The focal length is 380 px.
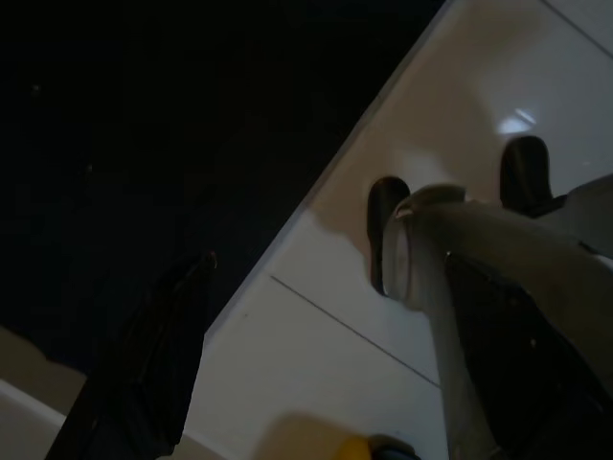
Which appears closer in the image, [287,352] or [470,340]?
[470,340]

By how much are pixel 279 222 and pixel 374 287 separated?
190mm

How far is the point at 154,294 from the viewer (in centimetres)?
8.1

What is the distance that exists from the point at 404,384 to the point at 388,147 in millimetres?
407

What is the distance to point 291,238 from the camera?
1.972ft

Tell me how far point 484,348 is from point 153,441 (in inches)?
2.91

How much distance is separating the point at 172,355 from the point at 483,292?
0.071 metres

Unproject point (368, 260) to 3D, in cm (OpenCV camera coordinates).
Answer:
(9.9, 4.7, 61.9)

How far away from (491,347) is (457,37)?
585mm

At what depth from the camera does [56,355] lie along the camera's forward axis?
1.874 ft

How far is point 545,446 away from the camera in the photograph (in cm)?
6.9

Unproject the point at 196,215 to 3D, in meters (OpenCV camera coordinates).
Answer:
(-0.163, -0.023, 0.567)

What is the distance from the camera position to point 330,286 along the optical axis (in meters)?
0.624

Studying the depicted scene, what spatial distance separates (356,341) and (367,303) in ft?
0.230

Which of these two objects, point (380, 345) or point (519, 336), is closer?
point (519, 336)

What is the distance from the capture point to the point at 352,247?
2.008 ft

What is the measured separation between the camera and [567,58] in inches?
22.33

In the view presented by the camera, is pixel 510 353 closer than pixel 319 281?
Yes

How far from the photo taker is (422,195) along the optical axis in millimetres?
291

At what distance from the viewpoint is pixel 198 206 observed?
0.565m

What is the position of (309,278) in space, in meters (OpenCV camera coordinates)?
(0.005, 0.077, 0.619)
